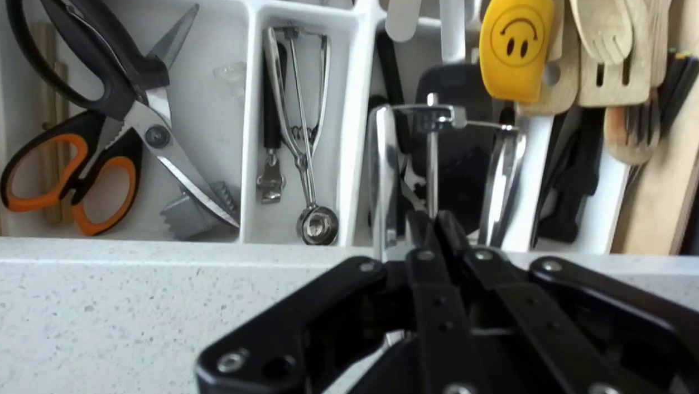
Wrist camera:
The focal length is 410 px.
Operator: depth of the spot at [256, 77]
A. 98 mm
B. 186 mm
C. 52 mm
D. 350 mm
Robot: D. 350 mm
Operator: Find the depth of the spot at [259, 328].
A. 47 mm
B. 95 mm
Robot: B. 95 mm
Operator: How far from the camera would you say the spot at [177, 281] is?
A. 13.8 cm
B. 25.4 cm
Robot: B. 25.4 cm
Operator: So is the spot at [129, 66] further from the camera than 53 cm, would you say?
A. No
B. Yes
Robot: A. No
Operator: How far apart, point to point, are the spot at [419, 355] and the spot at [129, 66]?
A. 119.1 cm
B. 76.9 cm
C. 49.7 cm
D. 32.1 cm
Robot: D. 32.1 cm
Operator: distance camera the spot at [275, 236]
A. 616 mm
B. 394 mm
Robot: B. 394 mm
